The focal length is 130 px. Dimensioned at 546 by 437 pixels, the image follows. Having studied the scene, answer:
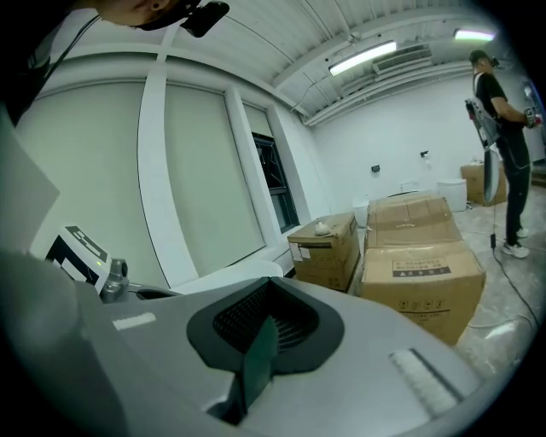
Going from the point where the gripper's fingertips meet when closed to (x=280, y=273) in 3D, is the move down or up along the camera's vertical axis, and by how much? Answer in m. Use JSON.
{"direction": "down", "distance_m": 0.227}

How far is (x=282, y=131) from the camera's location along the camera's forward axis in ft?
5.734

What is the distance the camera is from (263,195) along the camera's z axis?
49.42 inches

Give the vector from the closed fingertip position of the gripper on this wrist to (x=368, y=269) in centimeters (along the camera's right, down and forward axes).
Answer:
(43.5, 18.2, 35.9)

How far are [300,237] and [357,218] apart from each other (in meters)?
1.576

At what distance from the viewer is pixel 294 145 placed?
1.874m

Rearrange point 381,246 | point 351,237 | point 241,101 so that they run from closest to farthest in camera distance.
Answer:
point 381,246 → point 351,237 → point 241,101

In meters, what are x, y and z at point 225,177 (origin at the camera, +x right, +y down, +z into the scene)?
(-0.448, -0.369, 1.182)

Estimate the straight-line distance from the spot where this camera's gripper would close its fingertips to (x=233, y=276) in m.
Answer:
0.771

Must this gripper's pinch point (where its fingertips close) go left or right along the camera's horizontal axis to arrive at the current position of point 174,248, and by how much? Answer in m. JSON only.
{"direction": "left", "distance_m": 0.599}

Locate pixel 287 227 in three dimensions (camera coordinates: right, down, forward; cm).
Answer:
(22.6, 17.1, 190.4)

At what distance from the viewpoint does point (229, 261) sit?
3.569 ft

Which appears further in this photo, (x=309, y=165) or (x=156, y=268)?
(x=309, y=165)

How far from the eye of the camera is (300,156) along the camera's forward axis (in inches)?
76.10

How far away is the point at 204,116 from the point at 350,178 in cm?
264.5

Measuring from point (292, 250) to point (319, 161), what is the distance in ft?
6.930

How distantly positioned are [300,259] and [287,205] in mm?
1094

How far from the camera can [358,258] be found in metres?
1.191

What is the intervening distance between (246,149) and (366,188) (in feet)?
7.606

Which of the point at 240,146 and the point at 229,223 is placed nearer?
the point at 229,223

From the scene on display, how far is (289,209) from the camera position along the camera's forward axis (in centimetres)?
199.5

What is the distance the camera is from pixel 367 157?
2.018 m

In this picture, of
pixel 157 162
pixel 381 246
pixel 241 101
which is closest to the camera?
pixel 381 246

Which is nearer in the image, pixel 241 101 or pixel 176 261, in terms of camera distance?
pixel 176 261

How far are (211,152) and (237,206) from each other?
23.48 inches

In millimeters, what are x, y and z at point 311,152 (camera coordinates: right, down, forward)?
(768, -1227, 2276)

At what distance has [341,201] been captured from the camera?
2.538 m
